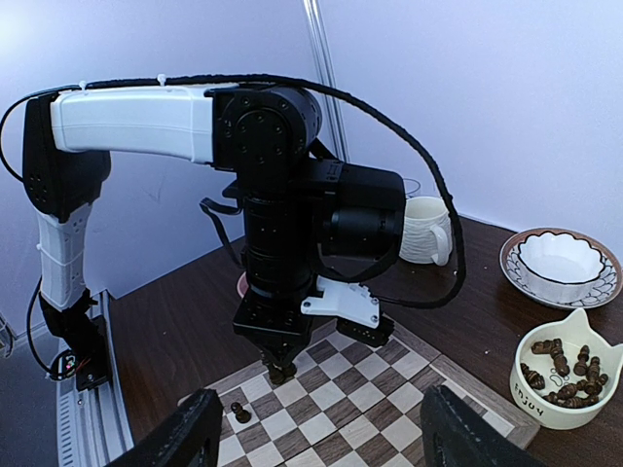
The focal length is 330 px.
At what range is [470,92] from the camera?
548 mm

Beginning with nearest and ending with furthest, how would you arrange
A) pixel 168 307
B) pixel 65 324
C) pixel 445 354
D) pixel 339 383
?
pixel 339 383 → pixel 445 354 → pixel 65 324 → pixel 168 307

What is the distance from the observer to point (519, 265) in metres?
0.401

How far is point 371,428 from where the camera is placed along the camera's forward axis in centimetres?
27.9

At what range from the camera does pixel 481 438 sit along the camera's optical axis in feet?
0.196

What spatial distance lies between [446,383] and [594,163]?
43.0 centimetres

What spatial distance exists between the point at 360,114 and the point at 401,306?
551 millimetres

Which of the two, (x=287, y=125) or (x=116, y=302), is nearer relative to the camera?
(x=287, y=125)

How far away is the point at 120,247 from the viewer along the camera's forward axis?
26.37 inches

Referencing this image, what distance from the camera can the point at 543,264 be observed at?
43.5 cm

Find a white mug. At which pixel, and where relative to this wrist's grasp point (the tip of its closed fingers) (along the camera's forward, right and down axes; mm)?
[428, 228], offset (410, 176, -59)

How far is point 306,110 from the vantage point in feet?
0.683

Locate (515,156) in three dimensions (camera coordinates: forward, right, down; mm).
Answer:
(526, 369, -139)

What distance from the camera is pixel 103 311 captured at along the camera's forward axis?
587 mm

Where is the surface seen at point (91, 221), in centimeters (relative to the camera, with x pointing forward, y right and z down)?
(61.2, -49.7, -2.1)

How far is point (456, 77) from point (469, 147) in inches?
5.65

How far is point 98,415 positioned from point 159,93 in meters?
0.433
